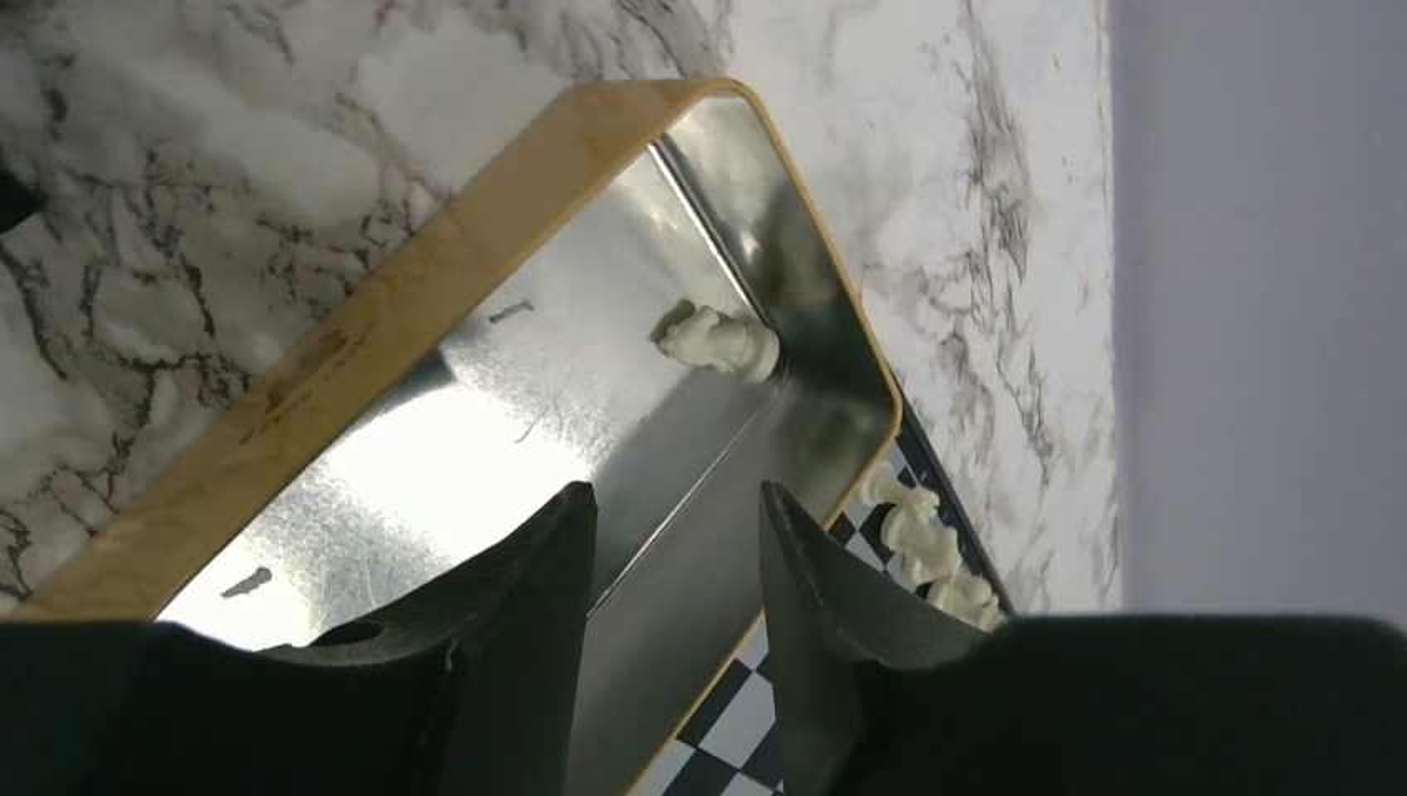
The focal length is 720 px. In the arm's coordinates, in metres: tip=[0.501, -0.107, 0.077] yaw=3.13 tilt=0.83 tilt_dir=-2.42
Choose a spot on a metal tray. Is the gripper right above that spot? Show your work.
Metal tray: pixel (545, 402)
Spot straight below the gripper: (549, 422)
Offset right in the picture ≈ -0.001 m
Offset up in the picture ≈ 0.006 m
Picture right, in the arm's axes = (cos(yaw), sin(yaw)) = (cos(3.13), sin(3.13)) = (-1.000, 0.012)
Picture up, in the arm's axes = (-sin(yaw), cos(yaw)) = (-0.012, -1.000)
Move = offset right × picture right + offset up × picture up = -0.001 × (-1.000, 0.012) + 0.006 × (-0.012, -1.000) = (0.001, -0.006) m
New position = tip + move = (0.501, -0.107) + (0.001, -0.006) = (0.502, -0.113) m
Distance to move = √(0.001² + (-0.006)²) = 0.006 m
Lined up (within 0.02 m)? 0.006 < 0.02, so yes
